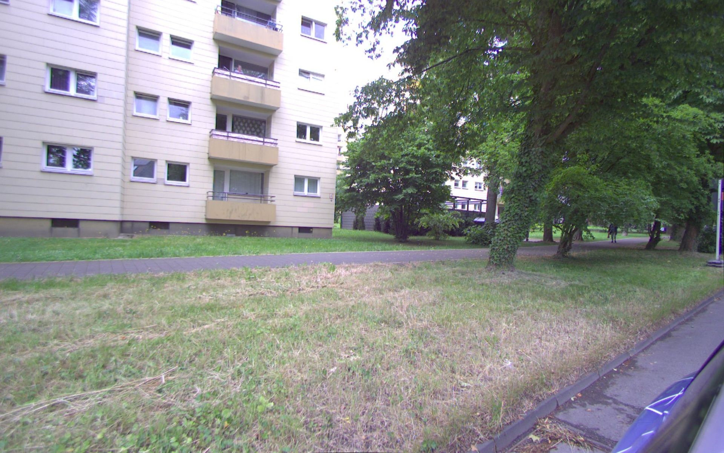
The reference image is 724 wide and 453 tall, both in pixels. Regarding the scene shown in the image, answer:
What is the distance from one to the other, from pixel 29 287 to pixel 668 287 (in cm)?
1124

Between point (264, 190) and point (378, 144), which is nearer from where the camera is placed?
point (378, 144)

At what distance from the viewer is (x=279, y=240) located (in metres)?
16.0

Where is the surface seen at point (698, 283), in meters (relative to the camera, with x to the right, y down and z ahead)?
(7.94, 1.37, 8.71)

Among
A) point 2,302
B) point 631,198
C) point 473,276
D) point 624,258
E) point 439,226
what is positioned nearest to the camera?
point 2,302

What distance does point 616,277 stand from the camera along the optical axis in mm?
8615

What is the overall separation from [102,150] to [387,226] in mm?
16187

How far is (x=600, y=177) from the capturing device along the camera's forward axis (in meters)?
11.2

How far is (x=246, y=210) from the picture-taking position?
1712 cm

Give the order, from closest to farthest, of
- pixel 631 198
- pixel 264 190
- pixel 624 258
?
pixel 631 198 < pixel 624 258 < pixel 264 190

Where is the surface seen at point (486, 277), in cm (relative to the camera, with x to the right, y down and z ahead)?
(273, 113, 788)

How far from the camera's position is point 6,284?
5.25 metres

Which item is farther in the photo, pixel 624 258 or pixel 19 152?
pixel 624 258

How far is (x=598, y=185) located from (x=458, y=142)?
4.33m

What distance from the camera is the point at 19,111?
12.7 metres

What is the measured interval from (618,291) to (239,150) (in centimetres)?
1493

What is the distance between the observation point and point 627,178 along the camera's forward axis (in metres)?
11.6

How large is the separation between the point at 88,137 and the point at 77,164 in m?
1.05

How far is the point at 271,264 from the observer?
29.0 ft

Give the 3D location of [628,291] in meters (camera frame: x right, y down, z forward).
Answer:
(5.18, 1.27, 7.14)

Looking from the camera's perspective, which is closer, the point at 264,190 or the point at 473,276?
the point at 473,276

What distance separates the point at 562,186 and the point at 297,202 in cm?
1197

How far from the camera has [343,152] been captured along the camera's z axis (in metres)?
19.7
